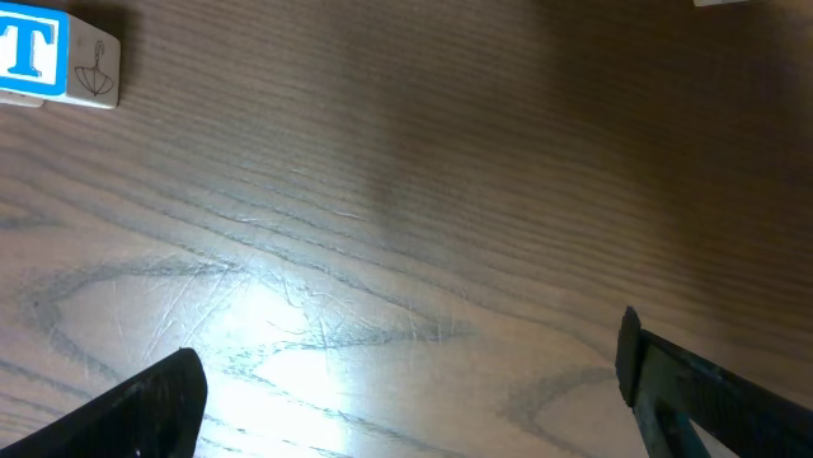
In a straight line, how far is the block @ (x=60, y=56) from the fingertips? I need it in m. No need to be exact. Tell me briefly.
0.16 metres in a straight line.

